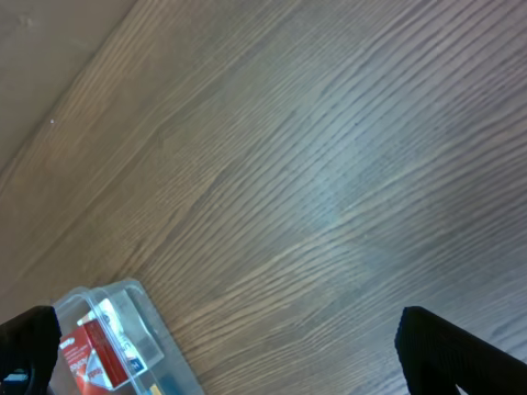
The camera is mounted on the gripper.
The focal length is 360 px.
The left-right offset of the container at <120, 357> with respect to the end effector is 123 millimeters to the left.
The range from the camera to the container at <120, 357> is 420 millimeters.
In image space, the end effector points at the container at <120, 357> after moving down.
